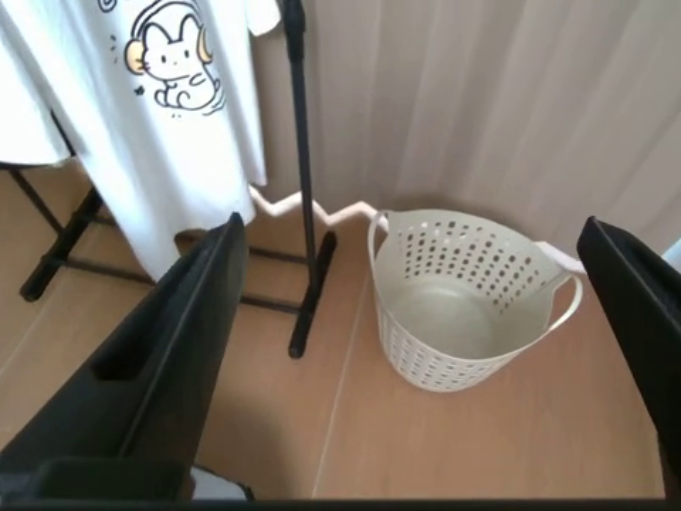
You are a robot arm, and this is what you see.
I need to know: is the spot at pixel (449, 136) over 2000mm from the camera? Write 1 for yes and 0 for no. 0
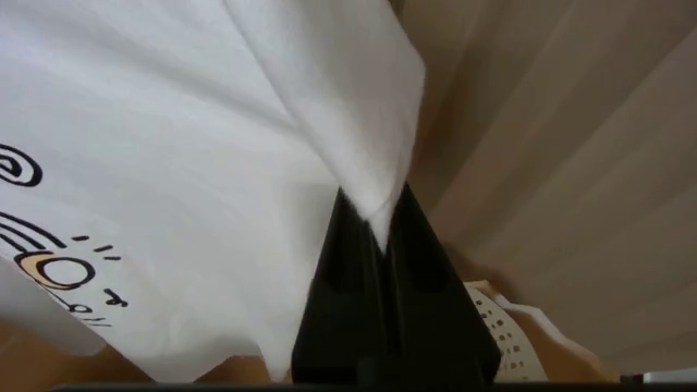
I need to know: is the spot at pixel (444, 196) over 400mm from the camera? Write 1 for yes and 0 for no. 1
